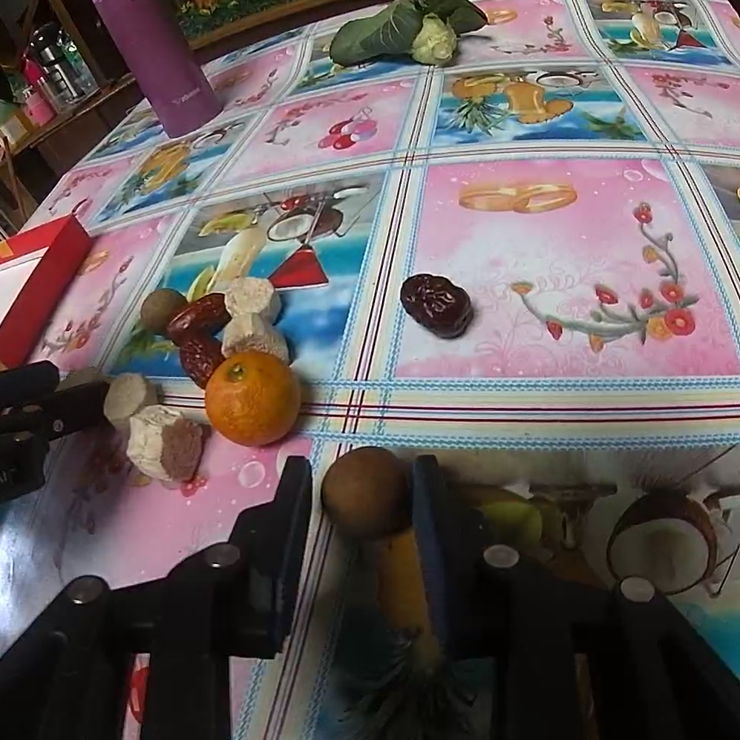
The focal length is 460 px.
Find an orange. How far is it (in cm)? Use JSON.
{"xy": [253, 392], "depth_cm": 13.2}
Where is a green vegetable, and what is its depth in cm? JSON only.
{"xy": [435, 43], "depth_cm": 28.5}
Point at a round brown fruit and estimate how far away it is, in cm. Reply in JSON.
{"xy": [364, 485], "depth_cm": 11.1}
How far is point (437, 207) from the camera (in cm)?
19.4
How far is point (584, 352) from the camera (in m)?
0.133
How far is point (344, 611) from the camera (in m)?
0.109
